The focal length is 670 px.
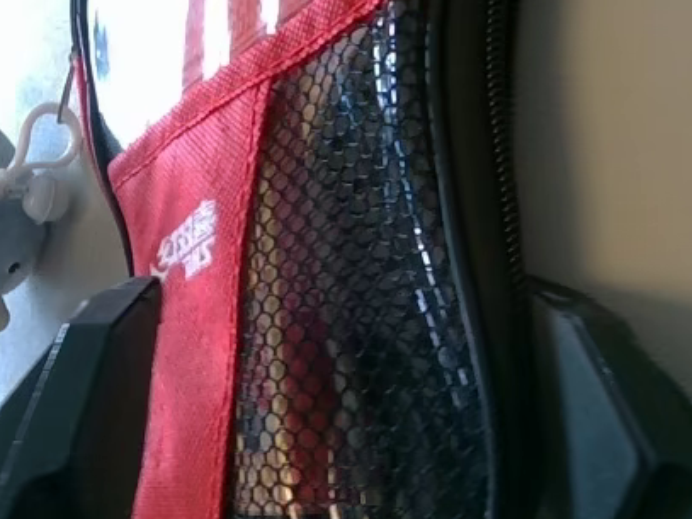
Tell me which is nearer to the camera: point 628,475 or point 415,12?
point 628,475

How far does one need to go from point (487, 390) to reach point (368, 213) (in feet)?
0.130

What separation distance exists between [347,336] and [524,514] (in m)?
0.043

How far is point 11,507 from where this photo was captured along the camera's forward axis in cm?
6.6

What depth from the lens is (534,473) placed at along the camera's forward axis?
0.106 metres

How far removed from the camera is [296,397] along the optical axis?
13.3 cm

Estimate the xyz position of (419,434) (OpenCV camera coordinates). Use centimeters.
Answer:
(1.2, 3.0, 11.6)

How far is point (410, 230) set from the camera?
0.119m

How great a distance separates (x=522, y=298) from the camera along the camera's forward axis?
0.365ft

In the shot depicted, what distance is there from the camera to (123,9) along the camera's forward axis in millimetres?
219

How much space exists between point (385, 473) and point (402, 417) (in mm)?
11

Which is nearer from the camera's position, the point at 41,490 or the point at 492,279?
the point at 41,490

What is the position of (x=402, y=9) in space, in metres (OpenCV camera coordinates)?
(0.010, -0.045, 0.121)

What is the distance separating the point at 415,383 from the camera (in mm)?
117

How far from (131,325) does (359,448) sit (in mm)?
49

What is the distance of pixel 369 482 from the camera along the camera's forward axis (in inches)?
4.82

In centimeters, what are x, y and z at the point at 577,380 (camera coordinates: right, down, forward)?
(3.1, 1.7, 9.5)

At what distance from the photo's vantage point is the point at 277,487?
0.444 ft

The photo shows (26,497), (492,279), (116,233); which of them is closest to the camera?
(26,497)

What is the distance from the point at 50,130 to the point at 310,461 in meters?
0.205

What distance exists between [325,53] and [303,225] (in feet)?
0.113

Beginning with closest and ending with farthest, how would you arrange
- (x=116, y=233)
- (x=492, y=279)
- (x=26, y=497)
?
(x=26, y=497) < (x=492, y=279) < (x=116, y=233)

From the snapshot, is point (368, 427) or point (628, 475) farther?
point (368, 427)
